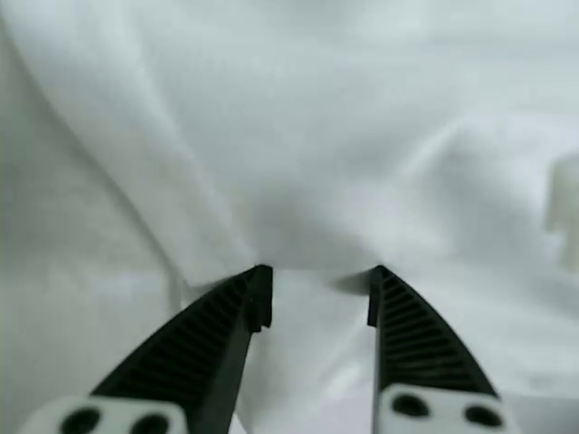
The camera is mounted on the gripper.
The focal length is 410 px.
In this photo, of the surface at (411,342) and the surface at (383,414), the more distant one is the surface at (411,342).
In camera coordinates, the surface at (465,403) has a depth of 8.1 cm.
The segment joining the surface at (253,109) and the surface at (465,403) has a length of 8.8 cm.
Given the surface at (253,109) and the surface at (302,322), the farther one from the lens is the surface at (302,322).
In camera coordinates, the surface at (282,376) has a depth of 16.6 cm.
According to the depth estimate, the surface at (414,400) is 8.3 cm from the camera.
